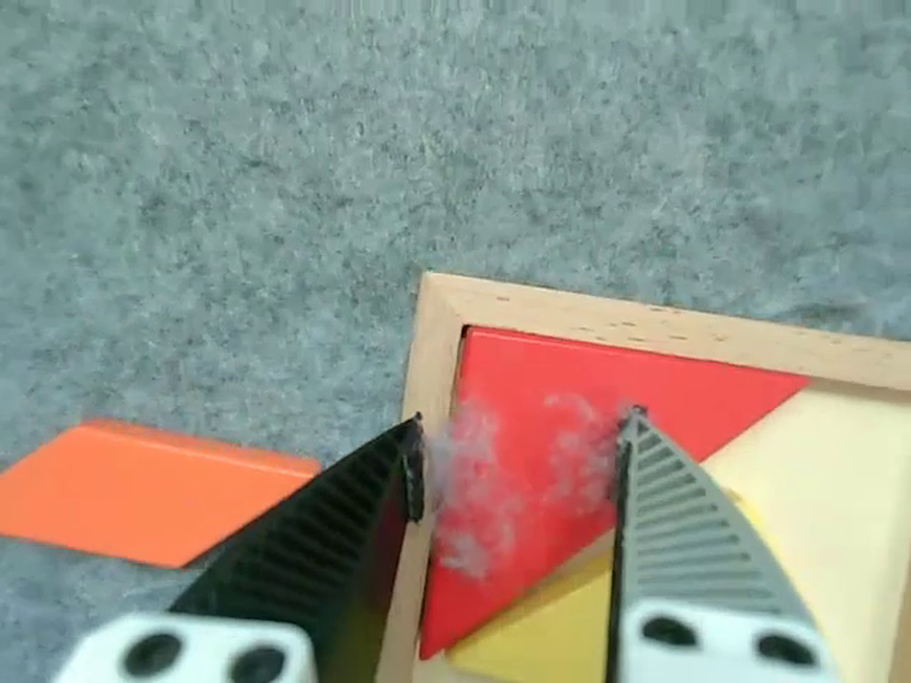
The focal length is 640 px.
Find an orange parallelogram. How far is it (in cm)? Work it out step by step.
Location: (144, 477)
Edges: (142, 562), (167, 432)
Size in the image = sqrt((167 - 142)^2 + (562 - 432)^2) = 132 px
Real size: about 2.6 cm
Distance = focal length * real size / size in the image = 640 * 2.6 / 132 = 12.6 cm
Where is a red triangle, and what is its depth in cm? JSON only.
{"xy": [612, 406], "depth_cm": 13.0}
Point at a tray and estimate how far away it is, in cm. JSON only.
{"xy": [439, 349], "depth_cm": 13.4}
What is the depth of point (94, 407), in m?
0.137
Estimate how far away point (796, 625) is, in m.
0.075
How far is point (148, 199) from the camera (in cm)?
13.6
